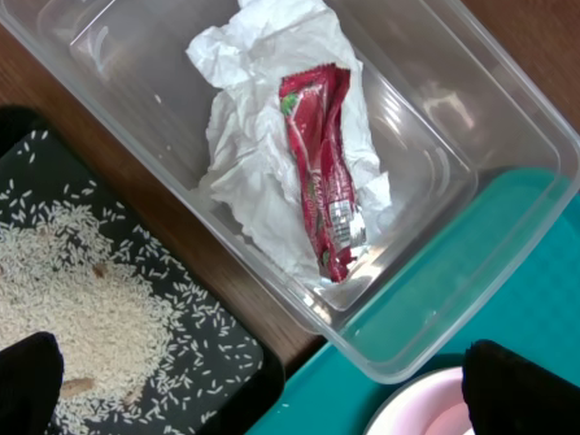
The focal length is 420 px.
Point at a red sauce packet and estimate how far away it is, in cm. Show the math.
Position in the image: (313, 88)
Endpoints: (313, 69), (332, 280)
Size in the image = √((332 - 313)² + (280 - 69)²) = 212 px
Actual size ≈ 13.5 cm
Depth = focal length · actual size / size in the image = 420 · 13.5 / 212 = 26.7 cm
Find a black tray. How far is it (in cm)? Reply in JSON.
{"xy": [27, 159], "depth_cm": 30.4}
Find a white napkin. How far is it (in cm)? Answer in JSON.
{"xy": [282, 38], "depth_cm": 28.9}
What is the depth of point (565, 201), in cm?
24.0
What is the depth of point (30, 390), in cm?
8.3
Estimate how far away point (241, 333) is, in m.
0.324
